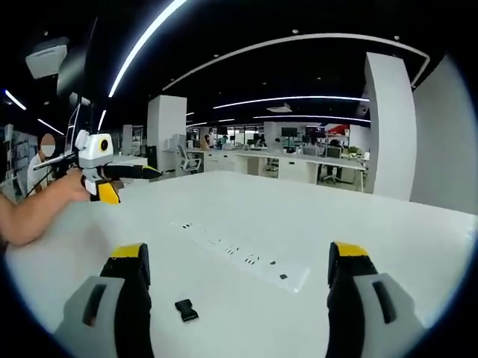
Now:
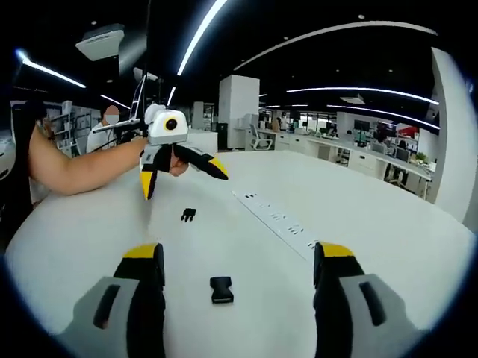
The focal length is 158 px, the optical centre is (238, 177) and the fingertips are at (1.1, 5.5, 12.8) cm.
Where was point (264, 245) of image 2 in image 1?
[209, 268]
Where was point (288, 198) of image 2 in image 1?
[222, 222]
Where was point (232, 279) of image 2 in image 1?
[191, 300]
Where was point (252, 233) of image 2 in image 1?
[196, 260]
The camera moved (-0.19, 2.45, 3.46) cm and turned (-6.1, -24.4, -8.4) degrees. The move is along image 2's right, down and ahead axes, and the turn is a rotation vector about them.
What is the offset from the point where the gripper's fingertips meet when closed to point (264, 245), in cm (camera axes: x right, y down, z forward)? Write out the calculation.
Same point in image 1: (209, 268)
Lens distortion: too large to triangulate
Depth by eye ≈ 18.6 cm
Right of the camera ≈ 3.4 cm
Down from the camera ≈ 8.7 cm
From the fingertips = (right, down, depth) - fingertips = (3.4, 8.7, 18.6) - (1.1, 5.5, 12.8) = (2.3, 3.2, 5.8) cm
Between the fingers? no
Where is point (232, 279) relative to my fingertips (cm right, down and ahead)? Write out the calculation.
Same point in image 1: (191, 300)
Lens distortion: too large to triangulate
Depth by eye ≈ 13.5 cm
Right of the camera ≈ -0.6 cm
Down from the camera ≈ 10.3 cm
From the fingertips = (right, down, depth) - fingertips = (-0.6, 10.3, 13.5) - (1.1, 5.5, 12.8) = (-1.7, 4.8, 0.7) cm
Between the fingers? no
